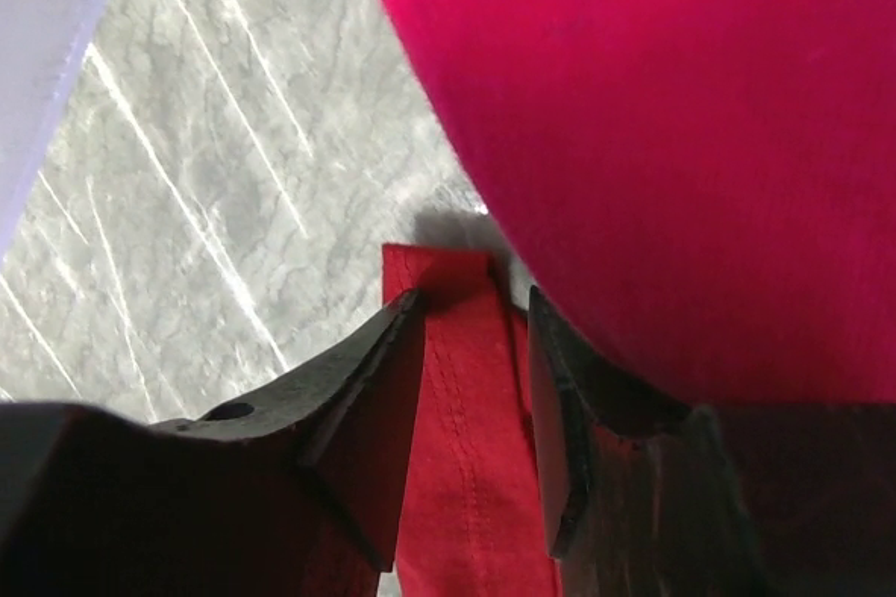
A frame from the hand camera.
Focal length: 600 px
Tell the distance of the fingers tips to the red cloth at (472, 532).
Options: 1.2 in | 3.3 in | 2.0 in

3.3 in

